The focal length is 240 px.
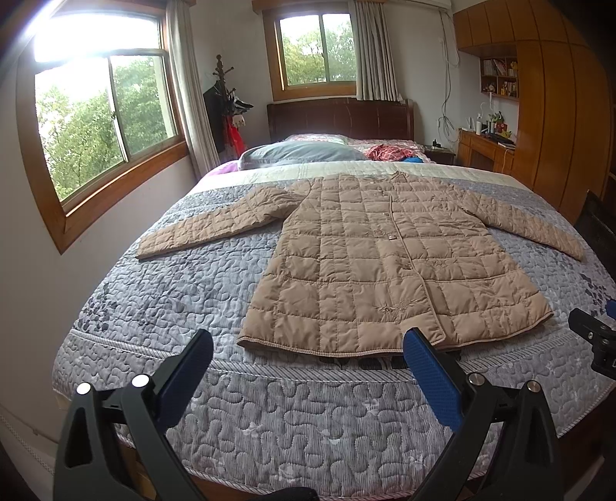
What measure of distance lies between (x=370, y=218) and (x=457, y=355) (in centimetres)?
32.6

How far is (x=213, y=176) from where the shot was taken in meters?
0.948

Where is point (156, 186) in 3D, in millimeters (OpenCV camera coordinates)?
(-1127, -558, 1428)

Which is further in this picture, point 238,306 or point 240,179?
point 240,179

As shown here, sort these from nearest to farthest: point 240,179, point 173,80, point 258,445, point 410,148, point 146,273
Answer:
point 258,445 → point 146,273 → point 240,179 → point 173,80 → point 410,148

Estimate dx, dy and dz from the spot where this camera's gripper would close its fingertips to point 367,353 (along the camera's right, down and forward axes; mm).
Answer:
(69, 72, 124)

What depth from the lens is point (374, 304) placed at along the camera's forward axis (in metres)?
0.314

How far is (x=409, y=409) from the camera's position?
21.0 centimetres

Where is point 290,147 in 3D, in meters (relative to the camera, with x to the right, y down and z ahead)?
(-0.092, -0.621, 1.175)

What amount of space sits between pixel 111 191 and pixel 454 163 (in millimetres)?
3609

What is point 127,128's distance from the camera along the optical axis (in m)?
1.150

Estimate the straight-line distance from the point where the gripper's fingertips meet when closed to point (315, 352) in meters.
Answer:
0.158

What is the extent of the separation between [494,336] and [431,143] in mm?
3134

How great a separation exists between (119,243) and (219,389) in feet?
4.589

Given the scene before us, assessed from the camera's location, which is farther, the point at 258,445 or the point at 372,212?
the point at 372,212

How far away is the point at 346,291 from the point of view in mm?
333

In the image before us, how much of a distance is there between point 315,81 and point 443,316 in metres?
3.120

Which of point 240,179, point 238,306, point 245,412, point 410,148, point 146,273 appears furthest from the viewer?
point 410,148

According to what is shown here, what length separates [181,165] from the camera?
1708mm

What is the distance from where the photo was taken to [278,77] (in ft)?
7.403

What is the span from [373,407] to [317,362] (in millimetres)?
90

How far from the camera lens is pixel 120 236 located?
113.1 centimetres

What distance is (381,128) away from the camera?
8.026 ft

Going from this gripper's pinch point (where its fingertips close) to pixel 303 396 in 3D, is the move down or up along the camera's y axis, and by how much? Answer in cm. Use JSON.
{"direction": "down", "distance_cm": 12.0}

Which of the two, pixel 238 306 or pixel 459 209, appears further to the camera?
pixel 459 209

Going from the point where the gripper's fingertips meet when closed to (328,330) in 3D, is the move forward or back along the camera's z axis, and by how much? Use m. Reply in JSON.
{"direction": "forward", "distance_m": 0.156}

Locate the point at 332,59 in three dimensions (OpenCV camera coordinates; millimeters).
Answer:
(310, -2508, 2118)
